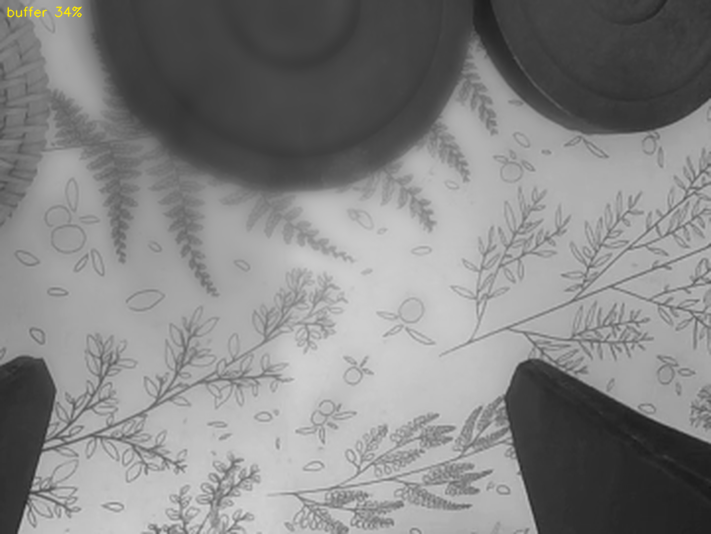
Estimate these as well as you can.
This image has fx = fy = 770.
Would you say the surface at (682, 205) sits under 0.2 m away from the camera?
no

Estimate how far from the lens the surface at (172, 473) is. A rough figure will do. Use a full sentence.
Measured from the camera, the surface at (172, 473) is 0.22 m away.

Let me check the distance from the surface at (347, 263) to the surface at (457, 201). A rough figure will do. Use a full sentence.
The straight-line distance between the surface at (347, 263) and the surface at (457, 201) is 0.04 m.

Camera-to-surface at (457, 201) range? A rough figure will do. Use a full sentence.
In this image, the depth of the surface at (457, 201) is roughly 0.25 m.

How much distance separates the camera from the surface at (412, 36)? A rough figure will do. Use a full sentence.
The camera sees the surface at (412, 36) at a depth of 0.22 m.

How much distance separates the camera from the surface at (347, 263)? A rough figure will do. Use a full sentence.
The photo places the surface at (347, 263) at a depth of 0.23 m.

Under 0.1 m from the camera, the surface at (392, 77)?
no

